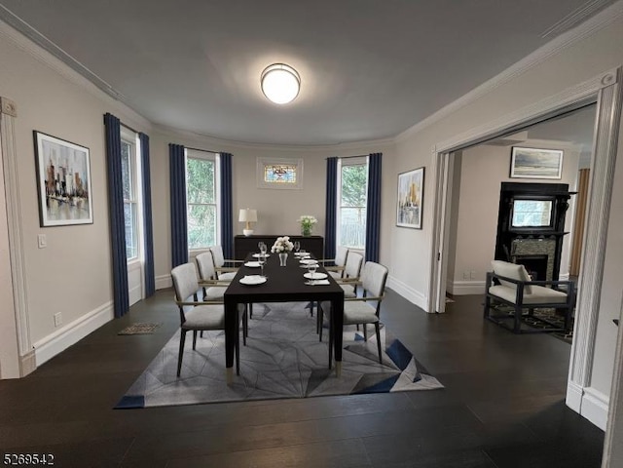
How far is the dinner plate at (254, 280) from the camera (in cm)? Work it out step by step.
Edge pixels: (239, 280), (266, 279)
Actual size ≈ 24.3 cm
Size in pixels = √((266 - 239)² + (280 - 279)²) = 27 px
Focal length ≈ 300 px
Distance from the camera = focal length · actual size / size in pixels = 300 · 24.3 / 27 = 270.0 cm
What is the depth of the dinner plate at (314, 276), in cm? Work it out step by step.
Edge pixels: (303, 274), (327, 277)
Actual size ≈ 22.5 cm
Size in pixels = √((327 - 303)² + (277 - 274)²) = 24 px
Distance from the camera = focal length · actual size / size in pixels = 300 · 22.5 / 24 = 281.2 cm
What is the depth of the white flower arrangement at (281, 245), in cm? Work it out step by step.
Edge pixels: (271, 247), (294, 247)
Actual size ≈ 27.4 cm
Size in pixels = 294 - 271 = 23 px
Distance from the camera = focal length · actual size / size in pixels = 300 · 27.4 / 23 = 357.4 cm
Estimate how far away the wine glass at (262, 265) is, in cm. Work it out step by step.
Edge pixels: (263, 252), (263, 276)
Actual size ≈ 26.6 cm
Size in pixels = 276 - 252 = 24 px
Distance from the camera = focal length · actual size / size in pixels = 300 · 26.6 / 24 = 332.5 cm
